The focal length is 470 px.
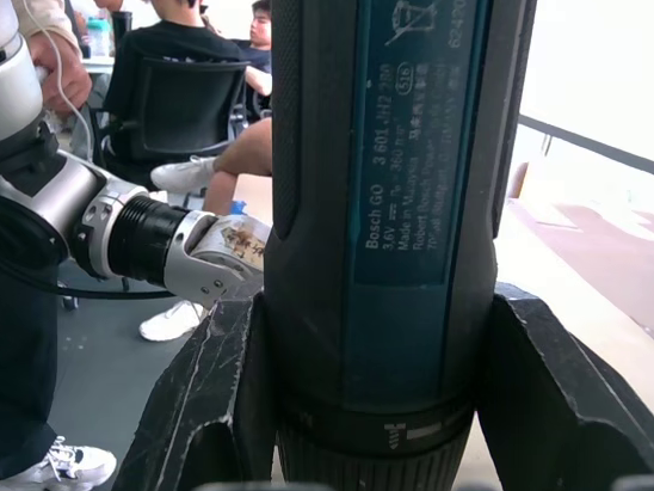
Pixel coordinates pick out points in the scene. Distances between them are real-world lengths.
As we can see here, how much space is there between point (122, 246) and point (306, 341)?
24.8 cm

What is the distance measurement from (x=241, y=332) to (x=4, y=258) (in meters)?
0.29

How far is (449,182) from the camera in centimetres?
6.0

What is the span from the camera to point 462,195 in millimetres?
61

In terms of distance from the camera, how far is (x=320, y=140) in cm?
6.1

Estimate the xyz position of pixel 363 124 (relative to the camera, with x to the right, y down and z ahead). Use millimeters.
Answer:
(5, -15, 58)

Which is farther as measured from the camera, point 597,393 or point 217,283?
point 217,283

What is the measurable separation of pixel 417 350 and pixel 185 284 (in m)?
0.24

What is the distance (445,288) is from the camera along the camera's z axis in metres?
0.07

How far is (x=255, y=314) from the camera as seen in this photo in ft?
0.24

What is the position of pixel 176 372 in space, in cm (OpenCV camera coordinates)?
(-2.0, 1.7, 6.4)

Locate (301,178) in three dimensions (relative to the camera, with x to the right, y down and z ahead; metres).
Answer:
(-0.003, -0.009, 0.063)

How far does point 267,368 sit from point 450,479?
0.04 meters

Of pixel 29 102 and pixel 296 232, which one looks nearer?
pixel 296 232

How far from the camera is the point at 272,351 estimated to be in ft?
0.26

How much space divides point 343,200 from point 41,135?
0.28 meters

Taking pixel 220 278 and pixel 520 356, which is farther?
pixel 220 278

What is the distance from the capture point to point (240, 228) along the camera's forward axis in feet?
0.94

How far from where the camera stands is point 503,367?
0.241ft

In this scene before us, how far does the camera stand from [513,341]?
7.0 cm
